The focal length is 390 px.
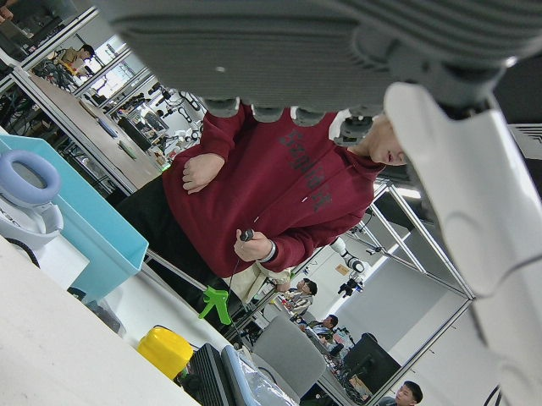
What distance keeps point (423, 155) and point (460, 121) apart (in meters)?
0.011

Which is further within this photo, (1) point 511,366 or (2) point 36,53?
(2) point 36,53

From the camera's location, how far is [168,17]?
0.079 metres

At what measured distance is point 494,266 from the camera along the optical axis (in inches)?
3.22

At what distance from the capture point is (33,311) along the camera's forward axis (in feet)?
1.275

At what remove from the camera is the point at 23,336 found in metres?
0.351

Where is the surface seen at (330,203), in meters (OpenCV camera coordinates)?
(0.179, 0.007, 1.195)

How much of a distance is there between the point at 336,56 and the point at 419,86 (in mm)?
19

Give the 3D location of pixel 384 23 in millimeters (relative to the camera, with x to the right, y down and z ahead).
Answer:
(20, -32, 70)

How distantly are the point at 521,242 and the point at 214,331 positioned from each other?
4.072 feet

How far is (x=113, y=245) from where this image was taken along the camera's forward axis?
86.6cm

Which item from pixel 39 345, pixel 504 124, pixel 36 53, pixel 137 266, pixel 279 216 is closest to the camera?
pixel 504 124

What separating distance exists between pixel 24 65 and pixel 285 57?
7.246 ft

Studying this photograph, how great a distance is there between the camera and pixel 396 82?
0.087 meters

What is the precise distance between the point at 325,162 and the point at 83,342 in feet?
2.834

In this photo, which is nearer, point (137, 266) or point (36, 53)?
point (137, 266)

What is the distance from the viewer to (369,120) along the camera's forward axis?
198 mm

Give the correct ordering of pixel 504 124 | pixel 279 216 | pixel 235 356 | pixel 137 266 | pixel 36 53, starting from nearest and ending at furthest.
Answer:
pixel 504 124 < pixel 137 266 < pixel 235 356 < pixel 279 216 < pixel 36 53

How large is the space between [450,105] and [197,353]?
0.871 m

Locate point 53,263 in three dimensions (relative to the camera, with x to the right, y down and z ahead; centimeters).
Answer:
(-30.6, 8.7, 54.8)

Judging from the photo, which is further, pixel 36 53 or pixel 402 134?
pixel 36 53

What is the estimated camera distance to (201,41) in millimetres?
84

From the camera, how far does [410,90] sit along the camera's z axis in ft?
0.274
